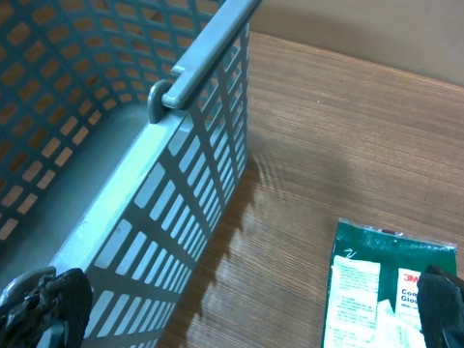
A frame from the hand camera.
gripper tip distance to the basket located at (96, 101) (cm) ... 44
